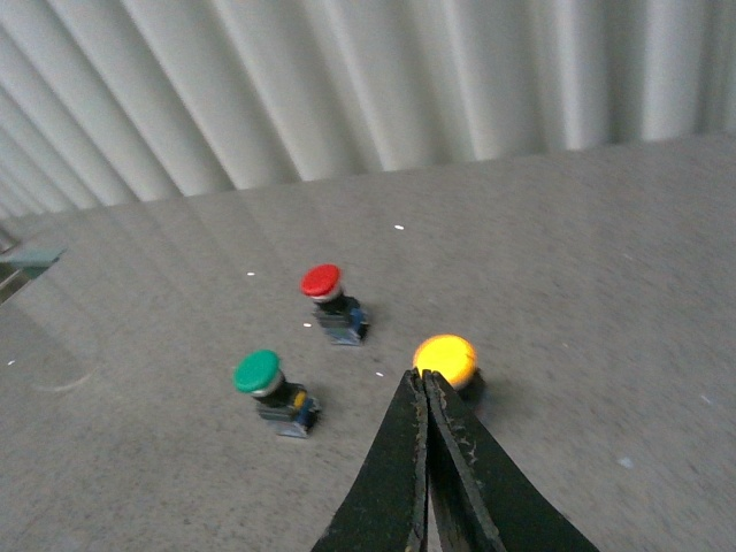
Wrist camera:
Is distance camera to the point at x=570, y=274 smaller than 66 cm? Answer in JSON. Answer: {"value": true}
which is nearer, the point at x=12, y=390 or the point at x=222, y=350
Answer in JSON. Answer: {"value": "point at x=222, y=350"}
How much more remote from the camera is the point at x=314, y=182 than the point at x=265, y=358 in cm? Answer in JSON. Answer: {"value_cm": 38.1}
